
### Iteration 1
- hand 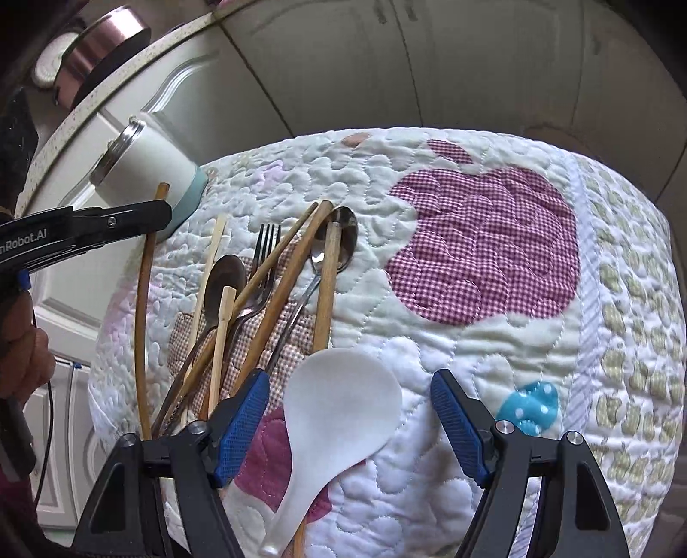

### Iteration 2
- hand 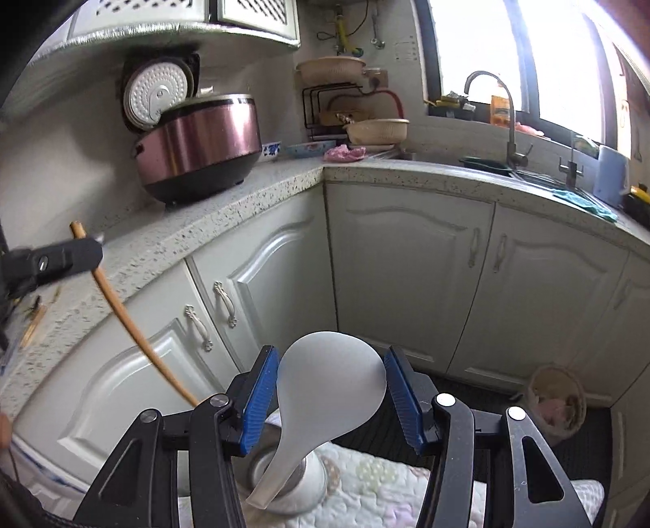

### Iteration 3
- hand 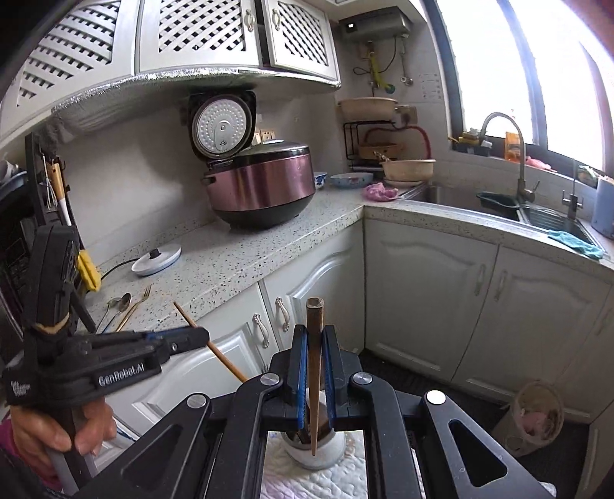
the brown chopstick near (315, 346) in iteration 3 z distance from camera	11.8 centimetres
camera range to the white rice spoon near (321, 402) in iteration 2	11.0 centimetres
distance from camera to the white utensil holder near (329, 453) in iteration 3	28.4 centimetres
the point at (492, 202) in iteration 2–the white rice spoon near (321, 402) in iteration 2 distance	57.2 centimetres
